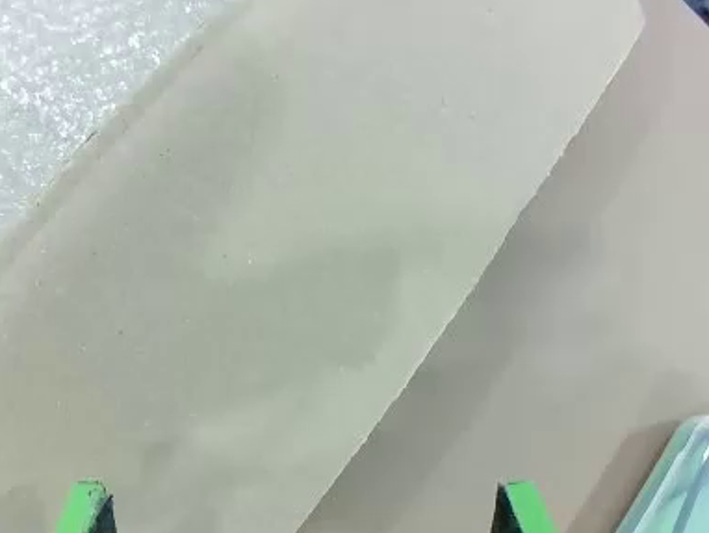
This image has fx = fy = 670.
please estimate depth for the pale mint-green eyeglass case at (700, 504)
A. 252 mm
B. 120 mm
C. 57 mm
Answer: A
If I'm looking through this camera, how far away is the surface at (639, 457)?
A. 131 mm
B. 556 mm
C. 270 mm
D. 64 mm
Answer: C
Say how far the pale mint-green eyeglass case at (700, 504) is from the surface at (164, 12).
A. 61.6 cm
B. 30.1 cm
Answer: B
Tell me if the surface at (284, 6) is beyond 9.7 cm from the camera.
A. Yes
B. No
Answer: A
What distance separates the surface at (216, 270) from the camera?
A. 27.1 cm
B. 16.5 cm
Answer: B
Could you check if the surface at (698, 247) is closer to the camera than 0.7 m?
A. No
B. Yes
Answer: B
